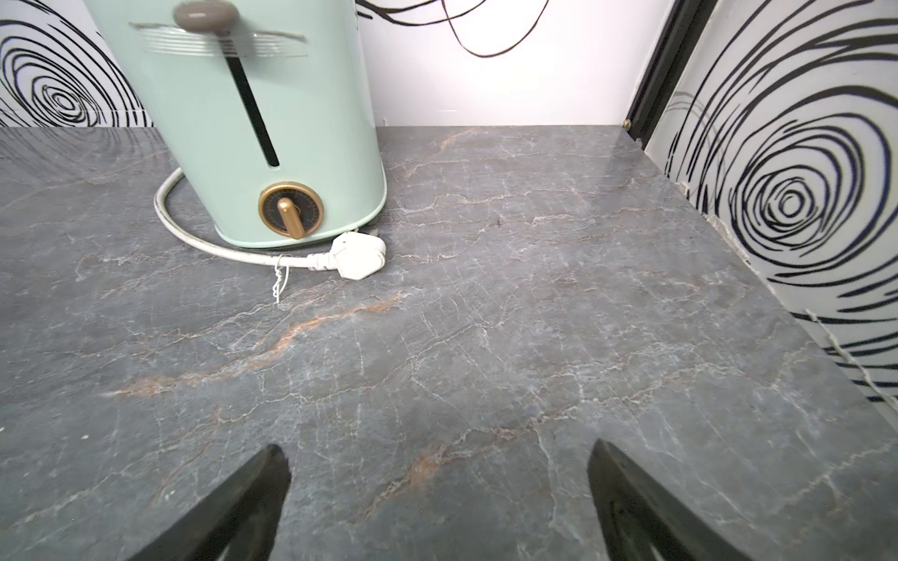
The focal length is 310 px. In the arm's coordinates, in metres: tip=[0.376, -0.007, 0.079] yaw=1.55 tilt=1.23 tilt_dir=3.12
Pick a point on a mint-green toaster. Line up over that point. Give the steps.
Mint-green toaster: at (272, 121)
Going straight down, the gripper lands at: (440, 509)
Offset right in the image ≈ -0.094 m
Offset up in the image ≈ 0.150 m
Image right, in the arm's axes = (cos(yaw), sin(yaw)) = (cos(1.55), sin(1.55)) = (0.021, 1.000)
Image up, in the arm's axes = (-sin(yaw), cos(yaw)) = (-1.000, 0.021)
Move = offset right × image right + offset up × image up = -0.094 × (0.021, 1.000) + 0.150 × (-1.000, 0.021) = (-0.152, -0.091) m
Goal = tip + move = (0.376, -0.007) + (-0.152, -0.091) = (0.224, -0.098) m
Distance to move = √((-0.152)² + (-0.091)²) = 0.177 m
Already lined up (within 0.02 m)? 0.177 ≥ 0.02, so no
